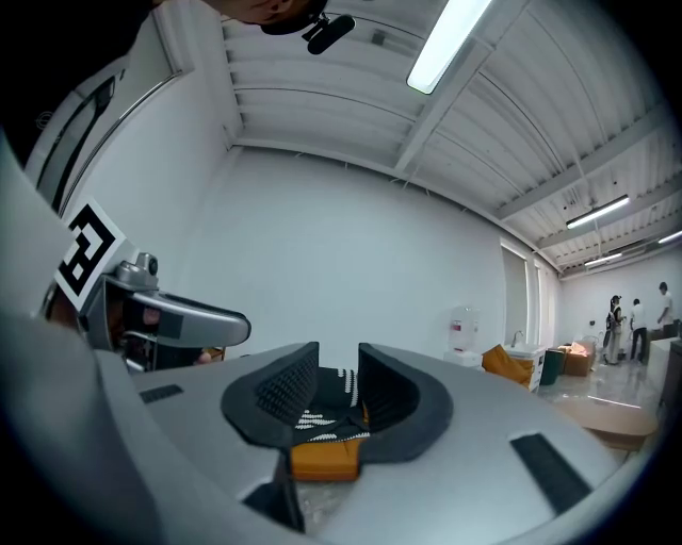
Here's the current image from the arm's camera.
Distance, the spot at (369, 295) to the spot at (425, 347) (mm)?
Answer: 810 mm
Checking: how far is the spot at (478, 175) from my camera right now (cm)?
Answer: 150 cm
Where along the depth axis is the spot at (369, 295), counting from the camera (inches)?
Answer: 56 in
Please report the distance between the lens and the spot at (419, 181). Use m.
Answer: 1.69 m
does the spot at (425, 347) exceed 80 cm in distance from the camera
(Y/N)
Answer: Y
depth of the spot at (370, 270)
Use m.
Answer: 1.48 m
